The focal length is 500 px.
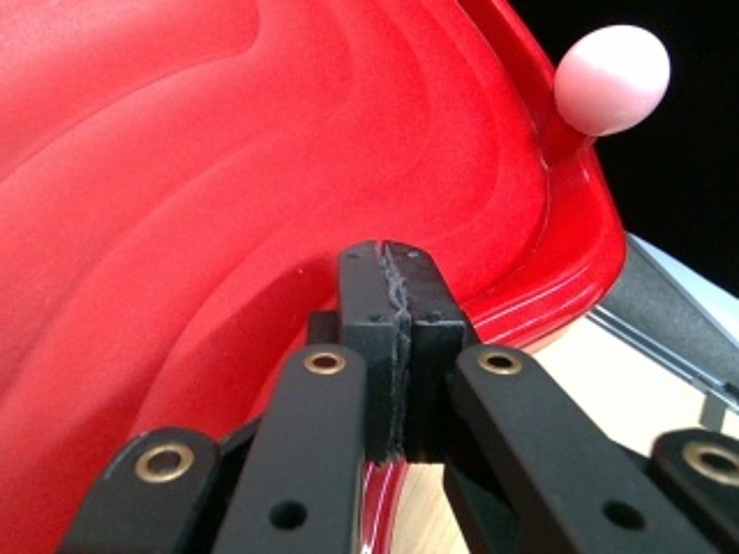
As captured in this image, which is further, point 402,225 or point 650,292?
point 650,292

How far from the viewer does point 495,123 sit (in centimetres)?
16.2

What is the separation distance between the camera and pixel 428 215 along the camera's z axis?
0.445ft

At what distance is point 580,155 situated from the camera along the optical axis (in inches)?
6.55

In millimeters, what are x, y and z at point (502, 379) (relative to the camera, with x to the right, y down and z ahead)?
(18, 14, 70)

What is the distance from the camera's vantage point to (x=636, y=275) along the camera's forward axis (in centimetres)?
153.7

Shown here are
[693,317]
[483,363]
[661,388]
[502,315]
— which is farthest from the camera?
[693,317]

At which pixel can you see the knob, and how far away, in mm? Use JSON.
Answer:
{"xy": [613, 79], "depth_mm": 145}

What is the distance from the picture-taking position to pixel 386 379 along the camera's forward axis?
8.0 cm

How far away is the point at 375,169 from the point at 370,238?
20 mm

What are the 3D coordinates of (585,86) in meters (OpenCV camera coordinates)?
(0.063, -0.056, 0.151)

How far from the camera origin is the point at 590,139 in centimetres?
16.6

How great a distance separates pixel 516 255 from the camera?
0.489 ft

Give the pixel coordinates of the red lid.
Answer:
(128, 231)

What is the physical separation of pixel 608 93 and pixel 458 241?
0.062m

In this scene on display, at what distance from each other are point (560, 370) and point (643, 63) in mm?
420

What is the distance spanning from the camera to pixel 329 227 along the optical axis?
0.115 metres

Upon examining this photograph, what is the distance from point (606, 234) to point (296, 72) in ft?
0.306

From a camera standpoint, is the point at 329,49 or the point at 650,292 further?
the point at 650,292
